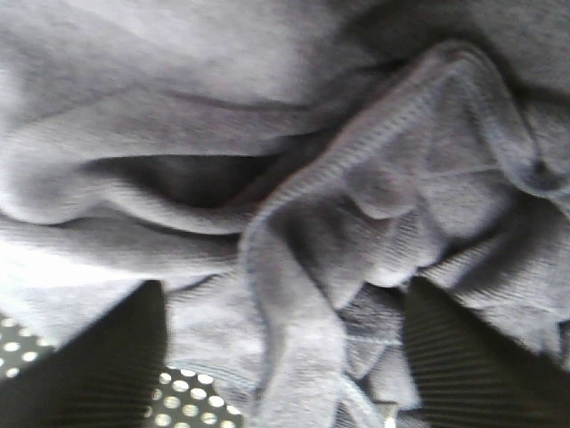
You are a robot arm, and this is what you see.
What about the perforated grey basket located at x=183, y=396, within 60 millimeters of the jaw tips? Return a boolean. False
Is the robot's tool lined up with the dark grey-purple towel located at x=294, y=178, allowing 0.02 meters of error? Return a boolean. False
